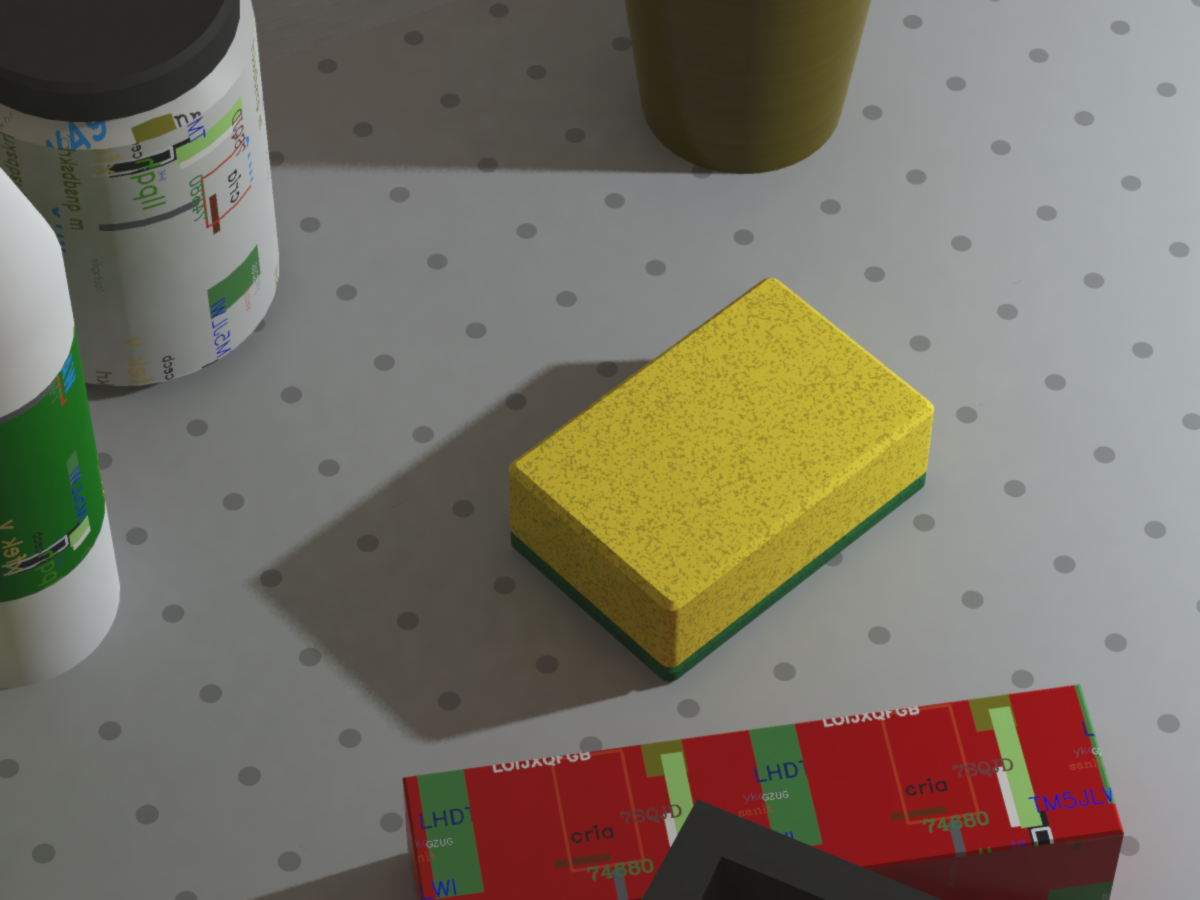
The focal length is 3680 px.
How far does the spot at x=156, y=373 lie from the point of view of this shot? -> About 41.4 inches
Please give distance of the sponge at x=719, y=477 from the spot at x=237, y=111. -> About 6.5 inches
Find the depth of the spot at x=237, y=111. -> About 39.3 inches
